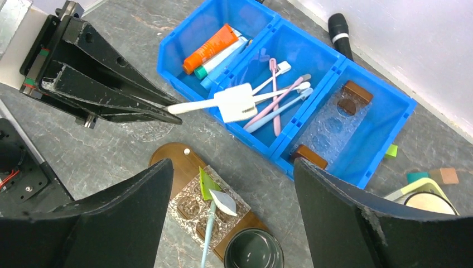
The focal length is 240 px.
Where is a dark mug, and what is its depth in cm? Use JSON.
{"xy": [253, 251], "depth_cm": 42.7}
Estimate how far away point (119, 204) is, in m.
0.080
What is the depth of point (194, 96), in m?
0.498
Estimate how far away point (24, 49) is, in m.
0.167
